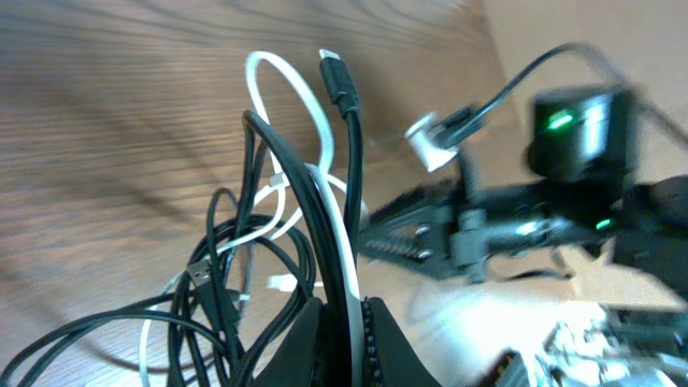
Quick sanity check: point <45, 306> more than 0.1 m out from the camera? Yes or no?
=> Yes.
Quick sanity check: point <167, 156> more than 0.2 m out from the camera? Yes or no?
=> Yes.
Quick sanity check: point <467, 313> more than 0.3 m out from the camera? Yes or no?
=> Yes.
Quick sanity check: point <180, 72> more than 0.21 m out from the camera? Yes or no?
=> Yes.
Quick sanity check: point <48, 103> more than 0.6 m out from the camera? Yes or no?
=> No.
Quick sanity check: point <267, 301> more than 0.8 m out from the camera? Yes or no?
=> No.
